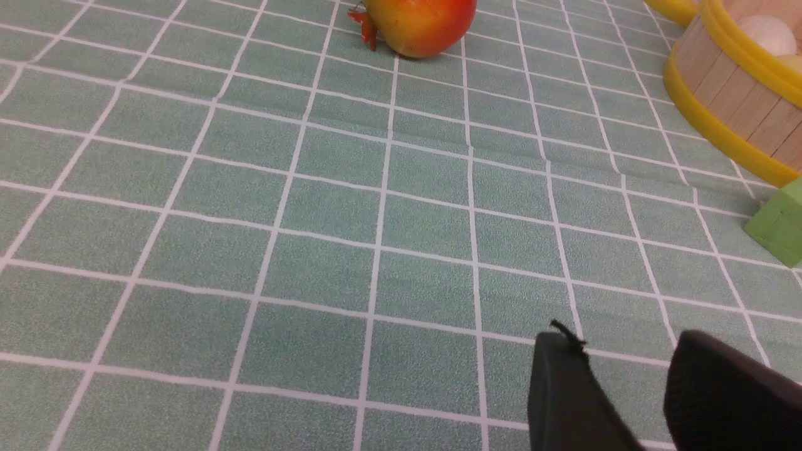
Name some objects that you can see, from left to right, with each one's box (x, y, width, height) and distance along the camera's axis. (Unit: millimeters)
yellow-rimmed basket: [664, 0, 138, 187], 385 mm
white egg: [737, 15, 60, 41], 407 mm
green block: [744, 178, 58, 89], 330 mm

